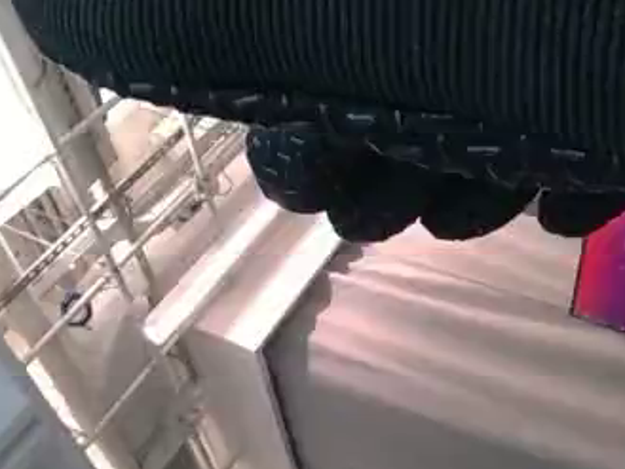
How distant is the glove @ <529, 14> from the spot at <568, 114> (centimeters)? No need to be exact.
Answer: 1
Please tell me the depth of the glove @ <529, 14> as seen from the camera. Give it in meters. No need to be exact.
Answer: 0.06
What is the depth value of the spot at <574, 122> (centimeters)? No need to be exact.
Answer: 7
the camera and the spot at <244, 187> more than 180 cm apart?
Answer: Yes
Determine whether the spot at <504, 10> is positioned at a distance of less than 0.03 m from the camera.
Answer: No
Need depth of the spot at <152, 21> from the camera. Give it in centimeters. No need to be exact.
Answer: 8
